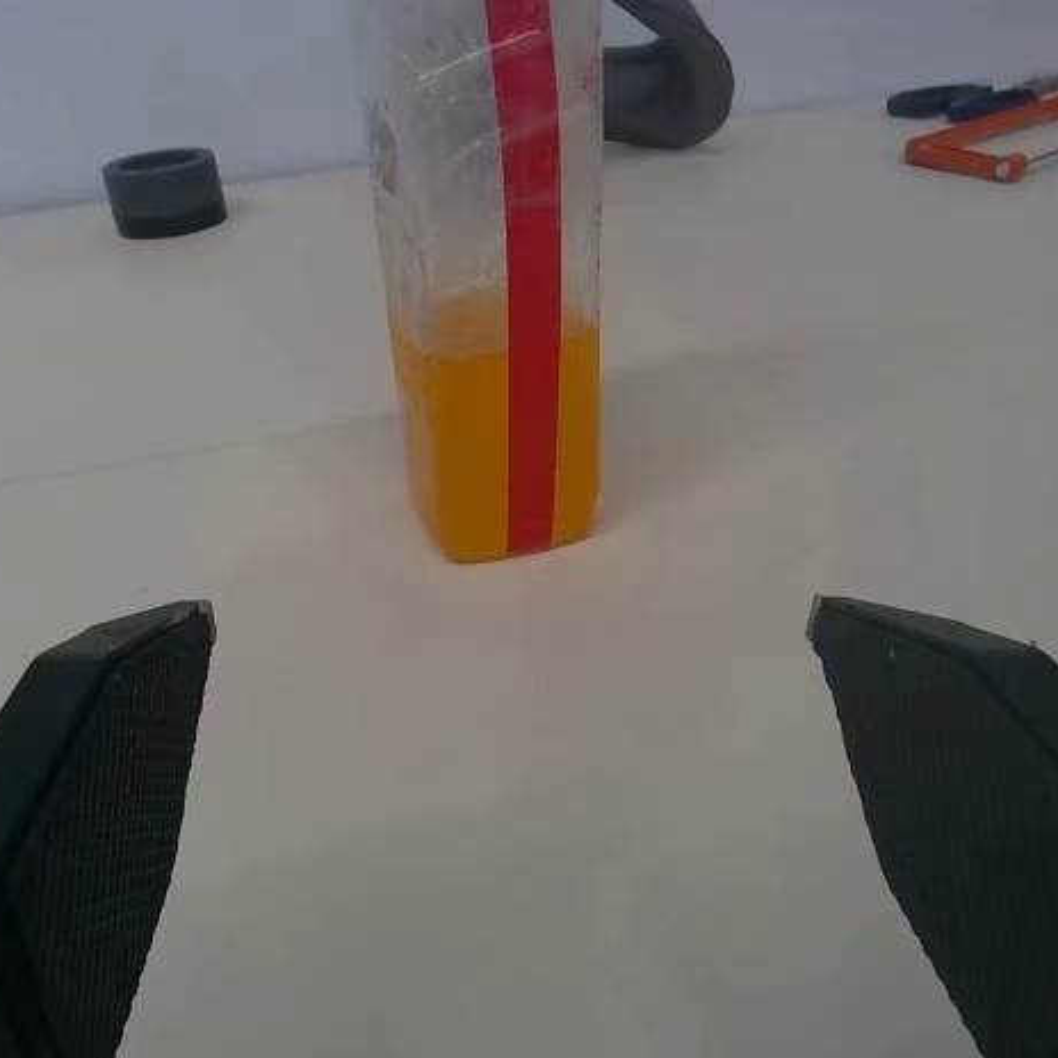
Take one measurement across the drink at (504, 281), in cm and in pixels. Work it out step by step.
True span ≈ 4.7 cm
Endpoints: (384, 281), (598, 281)
Span in pixels = 598 − 384 = 214 px
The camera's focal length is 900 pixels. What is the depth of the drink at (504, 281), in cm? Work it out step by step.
Distance from the camera = focal length × true span ÷ span in pixels = 900 × 4.7 ÷ 214 = 19.8 cm
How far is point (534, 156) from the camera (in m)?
0.174
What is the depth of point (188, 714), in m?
0.094
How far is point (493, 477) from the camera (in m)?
0.209
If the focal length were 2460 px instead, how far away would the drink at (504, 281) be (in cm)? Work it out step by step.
Distance from the camera = focal length × true span ÷ span in pixels = 2460 × 4.7 ÷ 214 = 54.0 cm
